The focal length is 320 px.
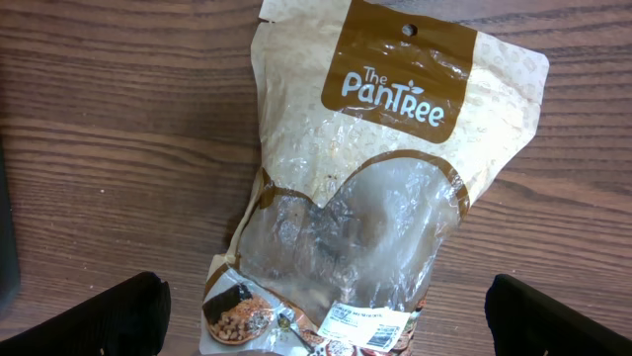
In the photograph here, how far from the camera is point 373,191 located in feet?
0.56

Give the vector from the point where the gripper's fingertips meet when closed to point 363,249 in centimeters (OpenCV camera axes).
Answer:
(2.6, 0.5, 8.3)

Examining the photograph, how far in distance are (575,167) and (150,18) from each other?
0.27 metres

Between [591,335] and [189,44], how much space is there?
20.5 cm

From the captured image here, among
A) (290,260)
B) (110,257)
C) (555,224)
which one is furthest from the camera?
(110,257)

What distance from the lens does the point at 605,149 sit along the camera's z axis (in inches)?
7.47

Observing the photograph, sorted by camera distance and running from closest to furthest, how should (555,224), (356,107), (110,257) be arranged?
(356,107) → (555,224) → (110,257)

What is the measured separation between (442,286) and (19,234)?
11.84 inches

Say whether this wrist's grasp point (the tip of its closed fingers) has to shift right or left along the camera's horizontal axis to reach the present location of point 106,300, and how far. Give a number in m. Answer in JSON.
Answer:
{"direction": "left", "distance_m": 0.048}

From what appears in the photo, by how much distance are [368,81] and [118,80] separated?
0.488 feet

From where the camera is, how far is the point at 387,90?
160 mm

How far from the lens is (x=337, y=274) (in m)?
0.18

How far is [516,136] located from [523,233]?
0.07 m

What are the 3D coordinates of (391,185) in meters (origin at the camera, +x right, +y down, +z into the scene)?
(0.039, 0.003, 0.171)

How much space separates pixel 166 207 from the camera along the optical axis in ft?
0.70

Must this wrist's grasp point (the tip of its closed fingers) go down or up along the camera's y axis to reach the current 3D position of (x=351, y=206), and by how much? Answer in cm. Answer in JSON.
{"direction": "up", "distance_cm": 1.9}

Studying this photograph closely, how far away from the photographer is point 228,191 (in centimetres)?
20.8

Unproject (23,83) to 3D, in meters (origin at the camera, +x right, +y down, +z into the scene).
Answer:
(-0.180, -0.058, 0.193)

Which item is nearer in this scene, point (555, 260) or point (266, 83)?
point (266, 83)

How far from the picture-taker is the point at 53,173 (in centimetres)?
20.9

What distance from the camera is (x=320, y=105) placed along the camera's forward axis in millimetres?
159

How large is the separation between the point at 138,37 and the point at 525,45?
0.22 meters

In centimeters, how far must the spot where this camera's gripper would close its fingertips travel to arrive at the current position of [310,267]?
8.8

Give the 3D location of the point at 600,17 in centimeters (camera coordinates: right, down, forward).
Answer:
(15.0, -8.6, 16.9)

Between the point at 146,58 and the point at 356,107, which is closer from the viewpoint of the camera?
the point at 356,107

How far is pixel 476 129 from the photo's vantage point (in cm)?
16.5

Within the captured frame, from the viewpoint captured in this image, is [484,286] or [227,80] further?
[484,286]
